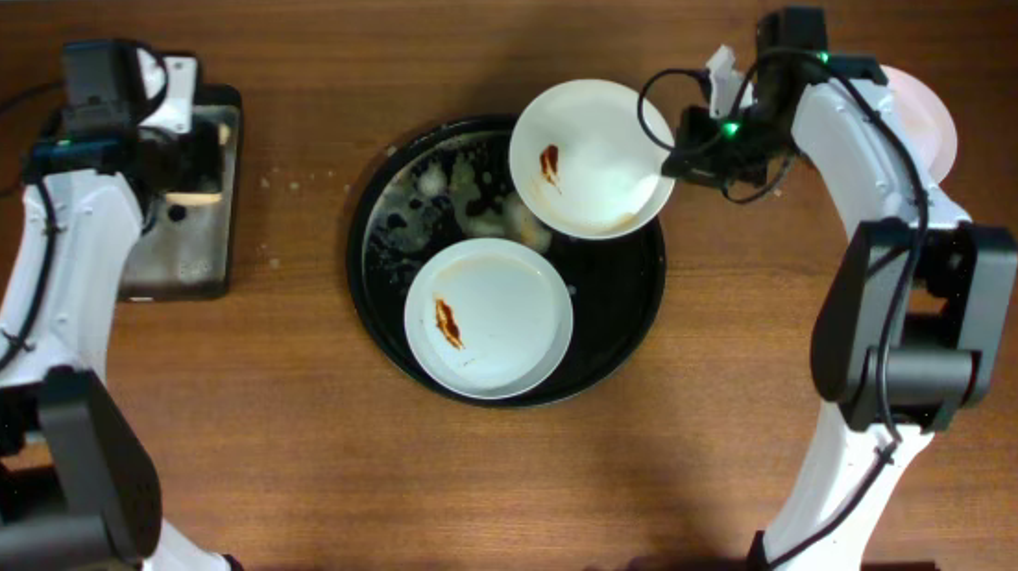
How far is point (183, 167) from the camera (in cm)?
75.5
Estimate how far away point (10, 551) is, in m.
0.458
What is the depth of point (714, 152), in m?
0.831
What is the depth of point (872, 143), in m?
0.595
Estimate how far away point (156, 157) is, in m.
0.647
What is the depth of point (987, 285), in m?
0.513
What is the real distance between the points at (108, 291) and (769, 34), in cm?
60.7
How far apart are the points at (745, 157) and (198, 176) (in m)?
0.515
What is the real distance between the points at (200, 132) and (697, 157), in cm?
47.4
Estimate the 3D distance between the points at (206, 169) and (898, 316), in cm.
57.8
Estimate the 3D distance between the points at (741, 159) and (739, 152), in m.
0.010
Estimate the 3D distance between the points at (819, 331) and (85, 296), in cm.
47.8
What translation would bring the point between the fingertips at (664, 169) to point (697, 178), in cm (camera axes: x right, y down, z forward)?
1.4, 1.6, -8.4
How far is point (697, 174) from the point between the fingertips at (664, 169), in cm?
9.5
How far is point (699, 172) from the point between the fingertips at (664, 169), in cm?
10.1
